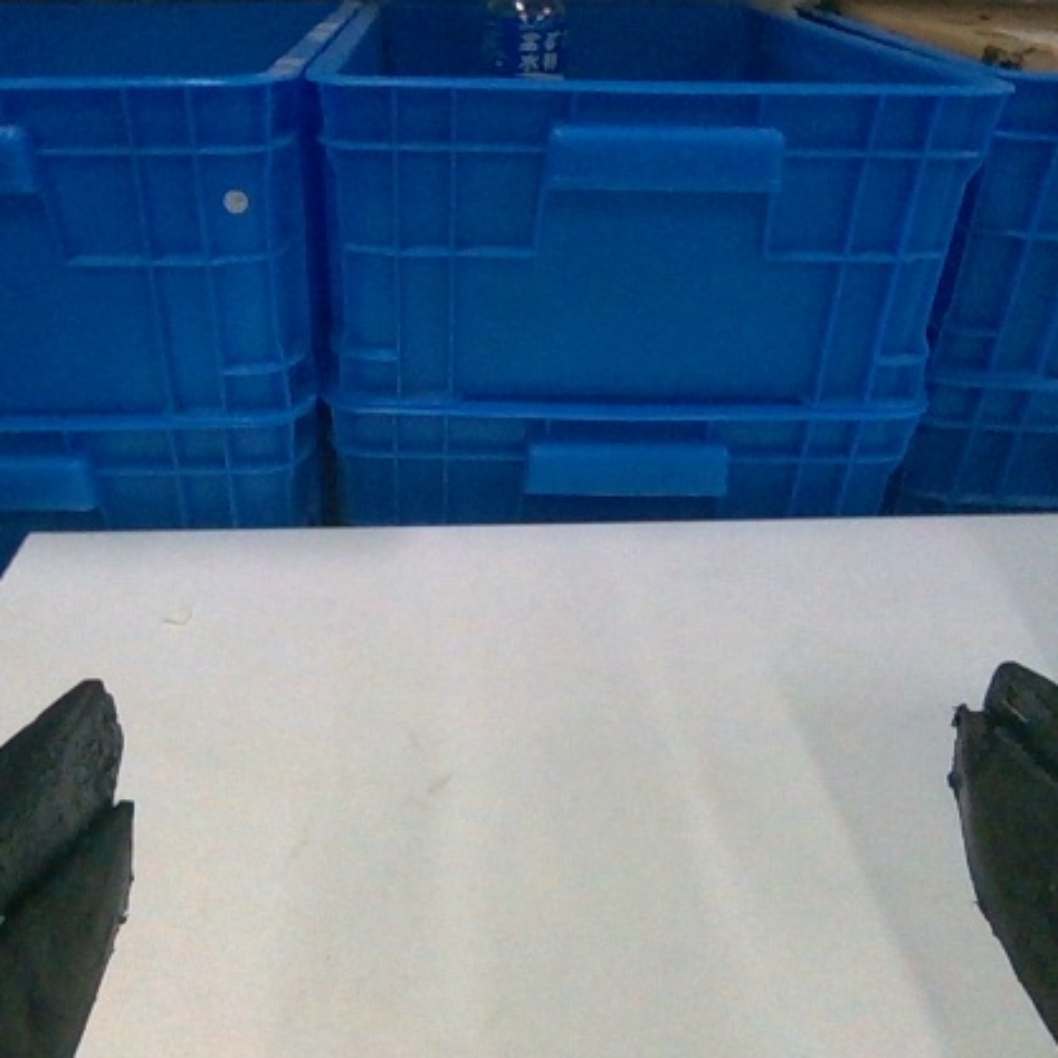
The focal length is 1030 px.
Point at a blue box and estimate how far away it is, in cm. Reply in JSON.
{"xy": [709, 218], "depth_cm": 47.5}
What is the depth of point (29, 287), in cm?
46.2
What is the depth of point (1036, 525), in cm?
53.5
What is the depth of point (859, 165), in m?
0.465
